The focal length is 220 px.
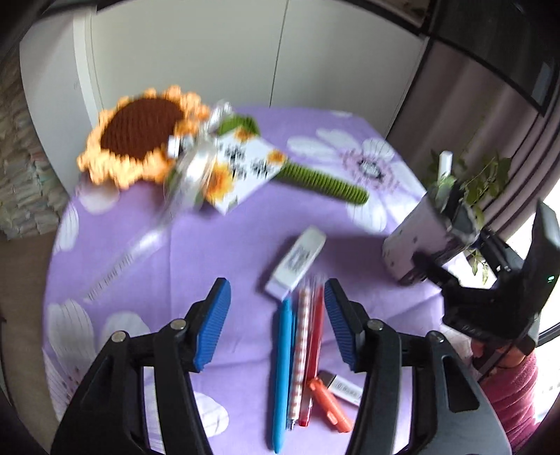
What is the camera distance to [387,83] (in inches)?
22.77

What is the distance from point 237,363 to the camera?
0.476 feet

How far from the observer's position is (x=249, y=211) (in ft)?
0.769

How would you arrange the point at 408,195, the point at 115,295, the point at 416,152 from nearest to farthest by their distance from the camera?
1. the point at 115,295
2. the point at 408,195
3. the point at 416,152

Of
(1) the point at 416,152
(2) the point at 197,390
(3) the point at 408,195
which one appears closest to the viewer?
(2) the point at 197,390

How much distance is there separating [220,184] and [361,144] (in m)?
0.285

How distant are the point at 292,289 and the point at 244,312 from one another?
48 mm

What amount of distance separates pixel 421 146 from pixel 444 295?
79.8 centimetres

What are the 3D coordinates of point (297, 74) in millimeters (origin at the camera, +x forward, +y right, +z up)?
(514, 48, 454)

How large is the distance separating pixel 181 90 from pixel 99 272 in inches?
20.73

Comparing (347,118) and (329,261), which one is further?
(347,118)

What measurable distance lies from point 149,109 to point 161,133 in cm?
4.4

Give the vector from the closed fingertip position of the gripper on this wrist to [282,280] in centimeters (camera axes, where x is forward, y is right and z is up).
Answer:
(5.0, 0.2, -1.0)

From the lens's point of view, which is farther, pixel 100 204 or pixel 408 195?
pixel 408 195

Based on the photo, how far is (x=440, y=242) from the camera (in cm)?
14.6

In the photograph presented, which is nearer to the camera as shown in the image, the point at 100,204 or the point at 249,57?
the point at 100,204

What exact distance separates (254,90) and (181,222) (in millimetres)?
508

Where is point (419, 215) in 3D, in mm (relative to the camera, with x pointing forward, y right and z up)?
(165, 125, 12)

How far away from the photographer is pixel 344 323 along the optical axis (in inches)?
3.07

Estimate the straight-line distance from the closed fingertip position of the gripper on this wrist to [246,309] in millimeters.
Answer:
62

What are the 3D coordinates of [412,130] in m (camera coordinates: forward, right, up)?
(0.707, 0.548, 0.411)

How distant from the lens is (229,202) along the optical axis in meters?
0.208

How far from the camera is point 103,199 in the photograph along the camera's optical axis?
0.692 ft

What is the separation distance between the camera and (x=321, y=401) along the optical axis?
12.4 centimetres

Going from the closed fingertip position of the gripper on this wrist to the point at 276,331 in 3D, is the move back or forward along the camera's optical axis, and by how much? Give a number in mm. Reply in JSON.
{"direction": "forward", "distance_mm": 36}

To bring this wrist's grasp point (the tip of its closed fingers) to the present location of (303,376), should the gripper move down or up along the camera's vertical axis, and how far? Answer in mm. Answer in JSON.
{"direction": "down", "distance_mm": 83}

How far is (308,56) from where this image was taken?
18.41 inches
